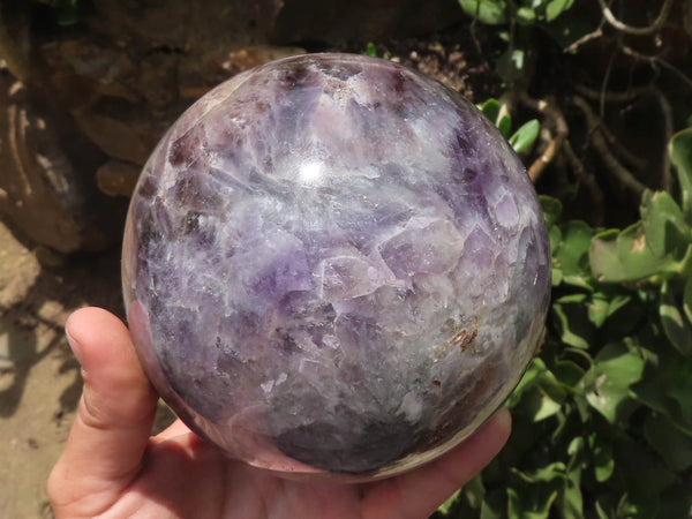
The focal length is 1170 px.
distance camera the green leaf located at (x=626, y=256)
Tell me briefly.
Approximately 54.7 centimetres.
